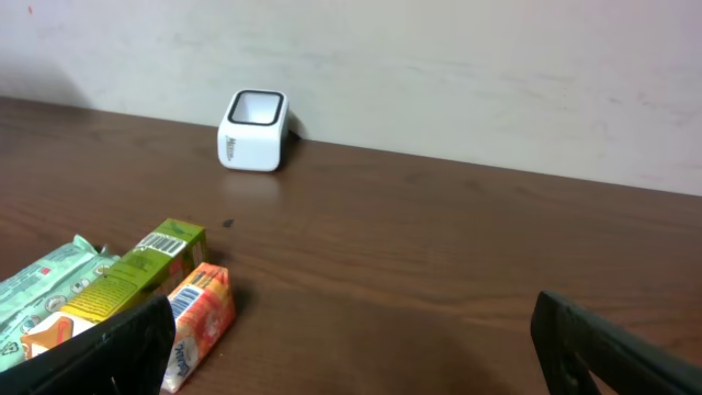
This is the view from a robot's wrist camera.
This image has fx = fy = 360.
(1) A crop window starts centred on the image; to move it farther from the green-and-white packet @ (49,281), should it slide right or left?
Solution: right
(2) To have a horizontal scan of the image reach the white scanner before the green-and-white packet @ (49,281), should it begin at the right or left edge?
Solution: right
